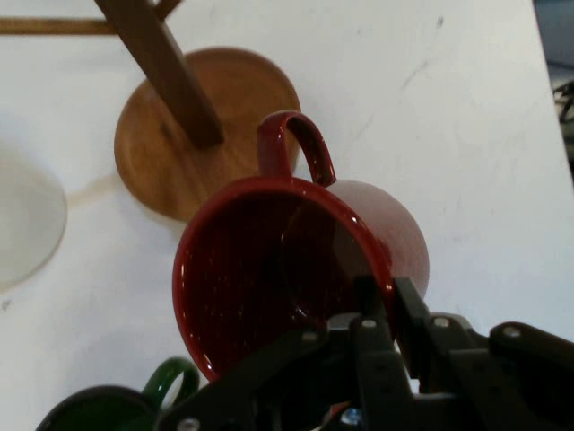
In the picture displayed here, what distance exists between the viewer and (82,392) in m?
0.30

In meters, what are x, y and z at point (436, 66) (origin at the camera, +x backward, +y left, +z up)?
(-0.413, -0.113, 0.112)

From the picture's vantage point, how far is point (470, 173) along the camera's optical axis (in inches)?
14.88

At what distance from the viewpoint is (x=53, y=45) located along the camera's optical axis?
49.1cm

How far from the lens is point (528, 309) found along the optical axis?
33.9 centimetres

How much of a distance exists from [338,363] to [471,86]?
0.32 meters

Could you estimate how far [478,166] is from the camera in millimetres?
379

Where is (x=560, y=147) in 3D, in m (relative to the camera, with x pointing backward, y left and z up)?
(-0.373, -0.185, 0.046)

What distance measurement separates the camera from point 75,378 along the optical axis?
38.0cm

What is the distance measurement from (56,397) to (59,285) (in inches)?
3.14

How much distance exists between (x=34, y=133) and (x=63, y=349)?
0.19 m

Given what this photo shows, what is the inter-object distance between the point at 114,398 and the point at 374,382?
22.7 centimetres

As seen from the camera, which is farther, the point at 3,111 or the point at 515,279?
the point at 3,111

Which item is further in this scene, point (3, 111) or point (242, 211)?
point (3, 111)

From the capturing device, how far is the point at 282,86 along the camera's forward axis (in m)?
0.42

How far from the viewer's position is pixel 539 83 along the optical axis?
15.46 inches

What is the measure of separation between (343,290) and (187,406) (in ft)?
0.50

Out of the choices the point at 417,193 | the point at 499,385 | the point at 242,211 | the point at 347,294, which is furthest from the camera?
the point at 417,193

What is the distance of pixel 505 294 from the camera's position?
34.5 cm

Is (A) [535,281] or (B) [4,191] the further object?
(B) [4,191]

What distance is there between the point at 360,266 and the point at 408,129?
0.18m

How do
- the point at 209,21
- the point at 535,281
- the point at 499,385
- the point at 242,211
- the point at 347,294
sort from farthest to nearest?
the point at 209,21, the point at 535,281, the point at 347,294, the point at 242,211, the point at 499,385

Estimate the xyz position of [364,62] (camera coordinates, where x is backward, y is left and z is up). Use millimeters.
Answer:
(-426, -60, 120)
